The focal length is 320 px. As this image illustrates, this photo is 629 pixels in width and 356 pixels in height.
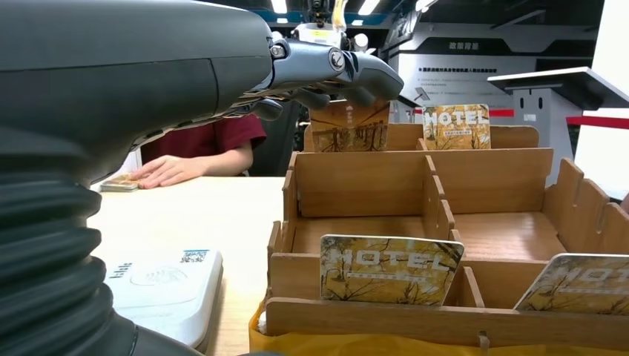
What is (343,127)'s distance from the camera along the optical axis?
0.18 m
